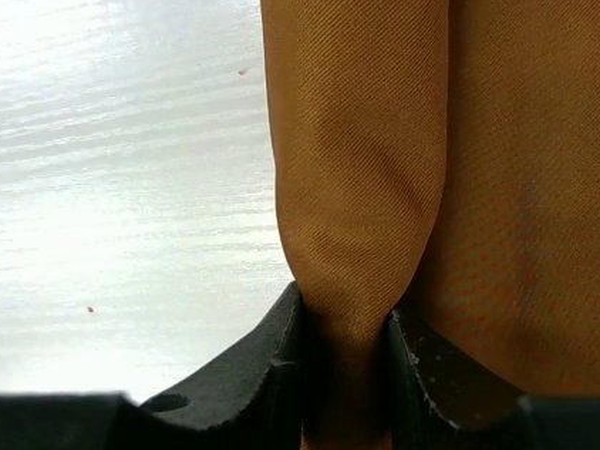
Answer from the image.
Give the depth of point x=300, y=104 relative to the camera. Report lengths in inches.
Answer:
Approximately 4.8 inches
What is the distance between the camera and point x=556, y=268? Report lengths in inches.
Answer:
Approximately 5.1 inches
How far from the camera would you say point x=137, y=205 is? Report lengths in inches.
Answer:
Approximately 7.0 inches
